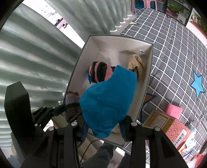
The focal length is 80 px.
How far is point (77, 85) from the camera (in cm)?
24.7
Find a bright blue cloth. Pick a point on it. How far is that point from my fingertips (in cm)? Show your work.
Where the fingertips would meet: pixel (105, 109), depth ≈ 12.9 cm
Bright blue cloth: pixel (107, 101), depth ≈ 8.2 cm
Ahead = object depth - fingertip depth = 8.2 - 12.9 = -4.7 cm
Right of the fingertips ≈ 0.2 cm
Down from the fingertips ≈ -2.3 cm
Total distance = √(ahead² + right² + down²) = √((-4.7)² + 0.2² + (-2.3)²) = 5.2 cm
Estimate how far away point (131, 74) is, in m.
0.094
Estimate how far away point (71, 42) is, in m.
0.568
